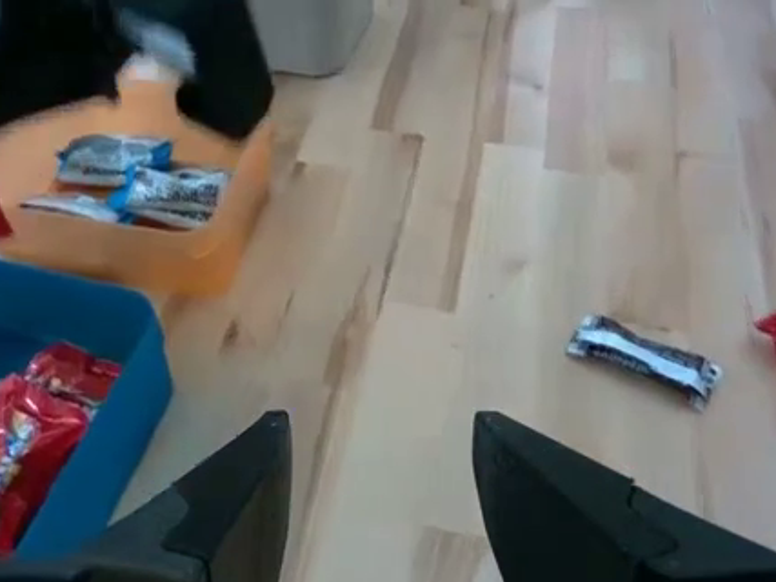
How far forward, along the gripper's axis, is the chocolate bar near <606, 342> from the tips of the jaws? Around 20.3 centimetres forward.
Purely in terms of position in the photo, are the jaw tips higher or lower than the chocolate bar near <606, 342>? The jaw tips are lower in the photo.
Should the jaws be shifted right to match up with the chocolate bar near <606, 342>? yes
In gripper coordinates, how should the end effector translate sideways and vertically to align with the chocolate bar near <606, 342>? It's 14.0 centimetres right and 5.9 centimetres down.
